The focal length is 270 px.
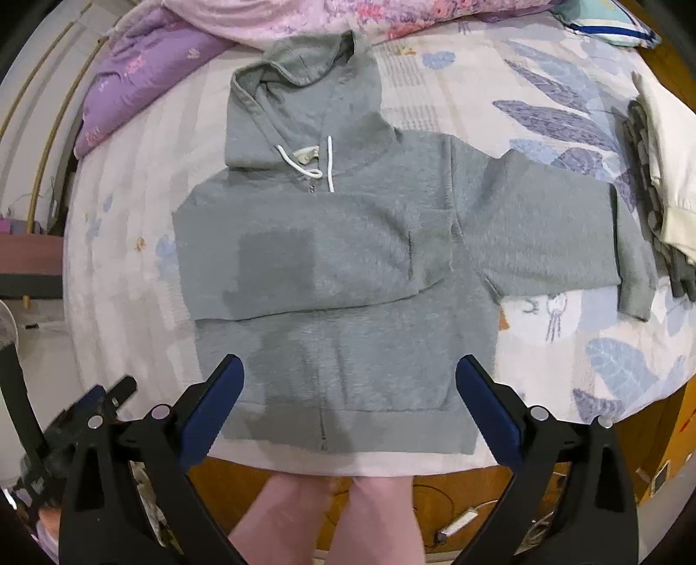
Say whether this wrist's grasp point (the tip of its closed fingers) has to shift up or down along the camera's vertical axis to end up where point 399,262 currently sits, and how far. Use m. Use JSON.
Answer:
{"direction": "up", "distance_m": 0.061}

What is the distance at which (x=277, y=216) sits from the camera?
31.4 cm

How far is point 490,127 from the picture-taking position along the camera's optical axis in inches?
10.68

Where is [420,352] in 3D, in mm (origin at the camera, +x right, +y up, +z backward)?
(81, -71, -273)

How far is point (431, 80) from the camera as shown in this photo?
0.297m

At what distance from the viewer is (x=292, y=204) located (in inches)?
12.27

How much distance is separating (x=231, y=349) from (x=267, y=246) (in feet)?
0.469

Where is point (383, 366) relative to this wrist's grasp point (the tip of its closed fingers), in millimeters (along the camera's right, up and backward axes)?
(41, -51, -150)

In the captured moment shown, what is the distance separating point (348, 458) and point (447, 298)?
0.226 m

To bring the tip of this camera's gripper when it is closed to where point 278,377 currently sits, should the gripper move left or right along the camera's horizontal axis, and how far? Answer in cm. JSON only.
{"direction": "left", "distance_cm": 8.1}

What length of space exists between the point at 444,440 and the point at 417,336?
134 mm

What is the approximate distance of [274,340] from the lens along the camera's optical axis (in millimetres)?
306

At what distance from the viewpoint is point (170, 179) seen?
0.417 metres

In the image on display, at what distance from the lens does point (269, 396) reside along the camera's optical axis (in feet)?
0.998

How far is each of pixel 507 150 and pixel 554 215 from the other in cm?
10.1

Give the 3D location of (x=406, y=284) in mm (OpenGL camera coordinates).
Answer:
(64, 1, -280)

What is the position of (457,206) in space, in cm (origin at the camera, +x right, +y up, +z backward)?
(12.5, 8.8, -27.2)

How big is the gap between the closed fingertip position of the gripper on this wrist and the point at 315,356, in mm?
175

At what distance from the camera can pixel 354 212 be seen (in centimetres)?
29.5

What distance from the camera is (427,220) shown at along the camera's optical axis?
0.913 ft

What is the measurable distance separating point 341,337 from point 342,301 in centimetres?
4.0

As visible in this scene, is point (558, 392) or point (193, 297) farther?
point (193, 297)

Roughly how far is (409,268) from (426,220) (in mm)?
57
